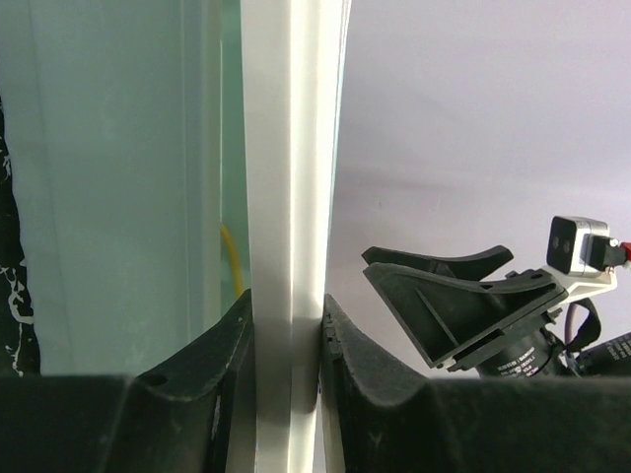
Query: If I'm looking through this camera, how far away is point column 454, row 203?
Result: Roughly 625 mm
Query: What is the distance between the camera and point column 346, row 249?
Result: Roughly 678 mm
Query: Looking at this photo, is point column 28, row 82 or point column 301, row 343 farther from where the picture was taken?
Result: Point column 28, row 82
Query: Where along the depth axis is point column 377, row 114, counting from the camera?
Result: Roughly 627 mm
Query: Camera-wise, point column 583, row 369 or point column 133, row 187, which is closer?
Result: Point column 133, row 187
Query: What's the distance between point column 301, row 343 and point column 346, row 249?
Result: Roughly 573 mm
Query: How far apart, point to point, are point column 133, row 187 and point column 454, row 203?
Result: Roughly 523 mm
